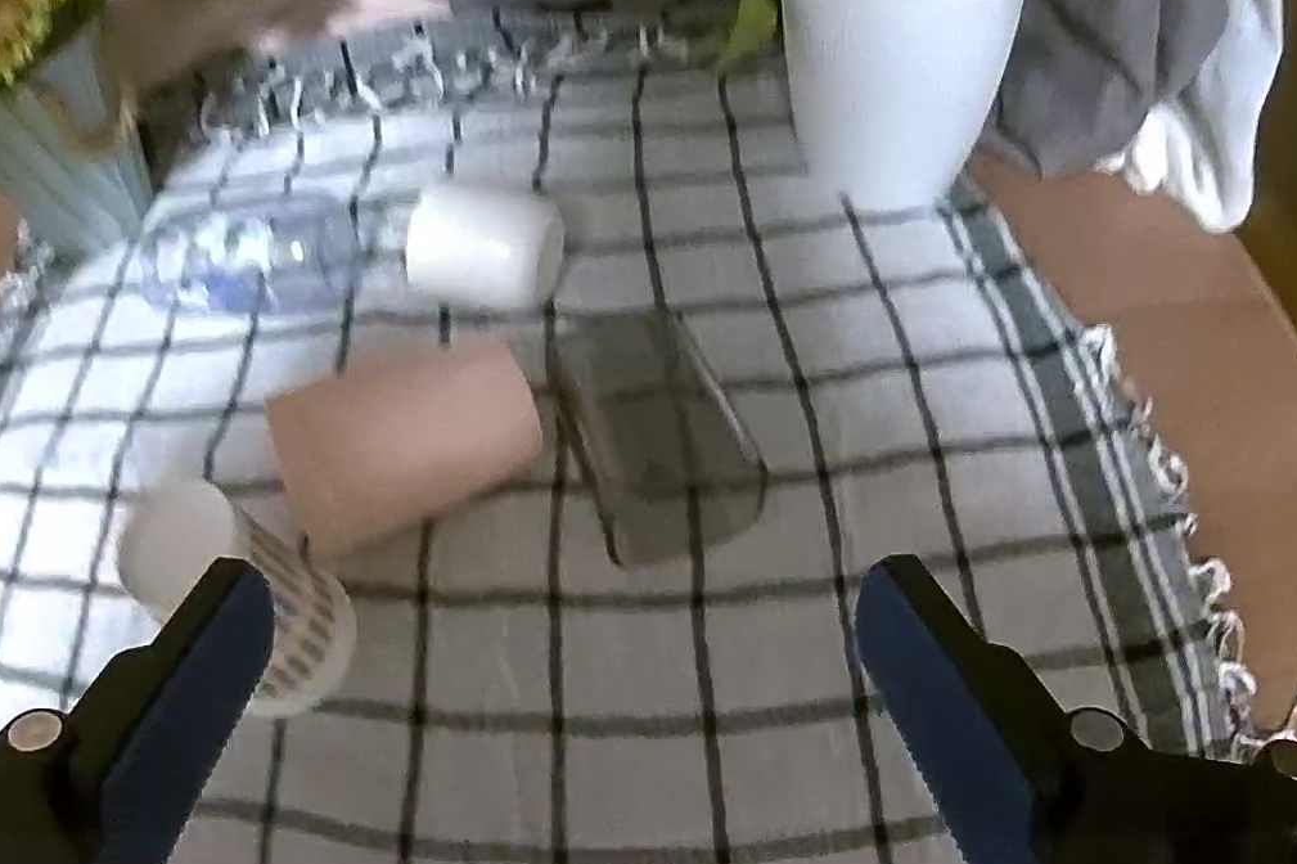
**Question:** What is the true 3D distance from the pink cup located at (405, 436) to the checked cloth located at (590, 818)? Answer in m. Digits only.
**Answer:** 0.162

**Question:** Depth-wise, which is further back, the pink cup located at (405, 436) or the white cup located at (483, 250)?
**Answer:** white cup

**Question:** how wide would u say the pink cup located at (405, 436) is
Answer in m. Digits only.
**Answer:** 0.070

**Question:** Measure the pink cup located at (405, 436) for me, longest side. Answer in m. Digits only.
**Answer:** 0.105

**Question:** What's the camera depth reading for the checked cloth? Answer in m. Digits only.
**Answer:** 0.251

